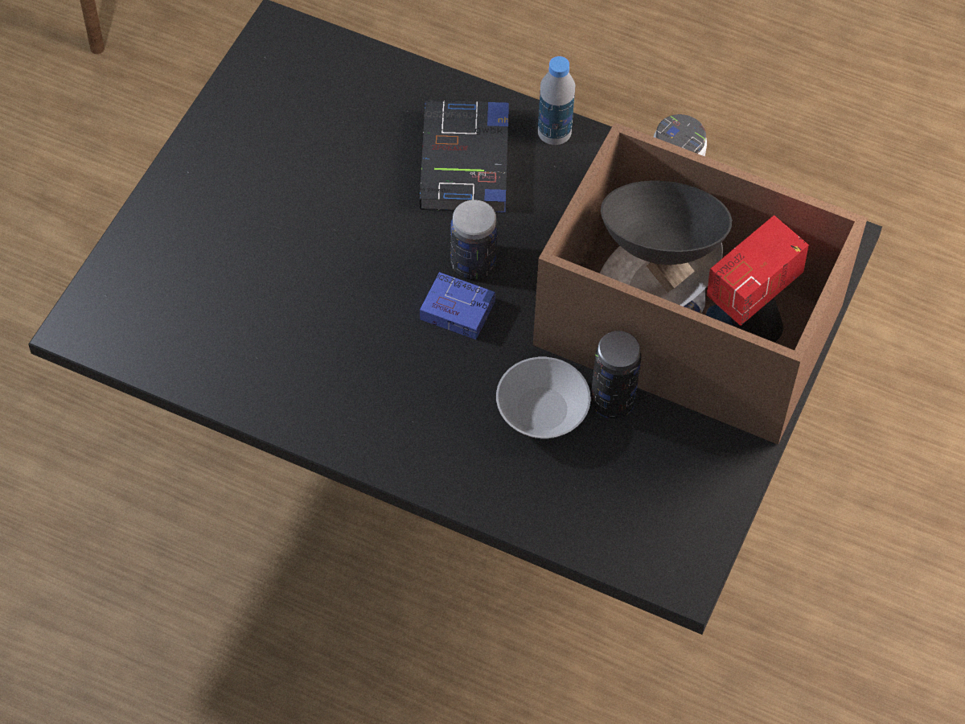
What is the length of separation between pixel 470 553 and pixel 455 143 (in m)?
0.784

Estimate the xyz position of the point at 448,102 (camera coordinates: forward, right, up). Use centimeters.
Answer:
(330.5, -5.3, 39.9)

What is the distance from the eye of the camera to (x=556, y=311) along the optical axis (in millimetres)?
3010

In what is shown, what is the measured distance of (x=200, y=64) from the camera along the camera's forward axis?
4.248 metres

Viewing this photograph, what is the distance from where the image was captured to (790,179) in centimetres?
412.1

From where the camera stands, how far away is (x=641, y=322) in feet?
9.627

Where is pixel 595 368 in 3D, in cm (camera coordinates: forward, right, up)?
(296.9, 15.6, -0.8)

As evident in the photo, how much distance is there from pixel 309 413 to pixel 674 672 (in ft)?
2.937

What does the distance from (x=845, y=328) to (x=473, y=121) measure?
39.11 inches

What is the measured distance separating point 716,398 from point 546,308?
26.9cm

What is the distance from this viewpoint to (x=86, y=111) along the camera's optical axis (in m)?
4.182

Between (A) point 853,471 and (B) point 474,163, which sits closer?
(B) point 474,163

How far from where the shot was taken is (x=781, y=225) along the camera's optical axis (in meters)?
2.937

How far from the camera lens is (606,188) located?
3.106 metres

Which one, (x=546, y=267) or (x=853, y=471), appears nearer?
(x=546, y=267)

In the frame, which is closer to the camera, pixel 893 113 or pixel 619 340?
pixel 619 340

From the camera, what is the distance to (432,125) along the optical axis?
10.765 feet
